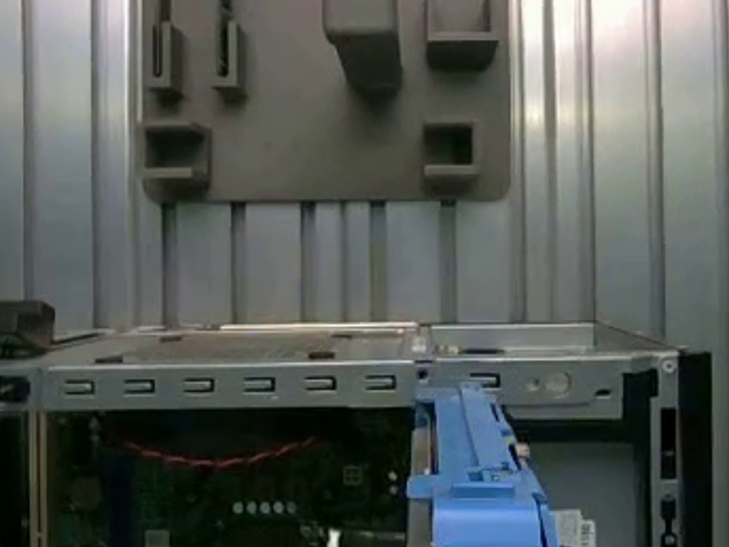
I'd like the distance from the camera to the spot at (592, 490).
Around 0.316 meters.
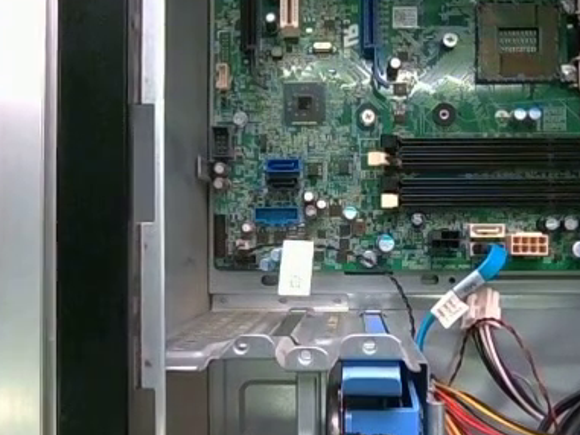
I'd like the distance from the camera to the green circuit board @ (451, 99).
Around 0.307 meters.
